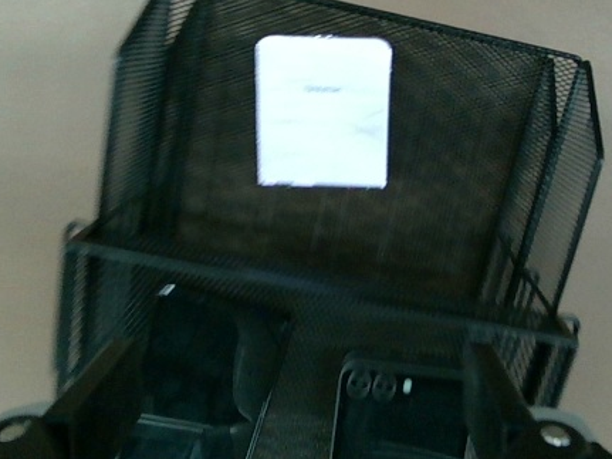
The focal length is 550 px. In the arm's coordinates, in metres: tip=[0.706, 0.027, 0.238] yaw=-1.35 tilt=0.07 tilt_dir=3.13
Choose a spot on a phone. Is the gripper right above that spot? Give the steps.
Phone: at (399, 441)
Where the gripper would land: (331, 177)
Gap right in the picture ≈ 0.038 m
Gap up in the picture ≈ -0.109 m
Picture right, in the arm's axes = (cos(yaw), sin(yaw)) = (cos(-1.35), sin(-1.35)) = (0.219, -0.976)
Picture up, in the arm's axes = (-sin(yaw), cos(yaw)) = (0.976, 0.219)
Move = gap right × picture right + gap up × picture up = 0.038 × (0.219, -0.976) + (-0.109) × (0.976, 0.219) = (-0.098, -0.061) m
New position = tip + move = (0.706, 0.027) + (-0.098, -0.061) = (0.608, -0.034) m
Distance to move = √((-0.098)² + (-0.061)²) = 0.115 m
Lined up (within 0.02 m)? 0.115 ≥ 0.02, so no
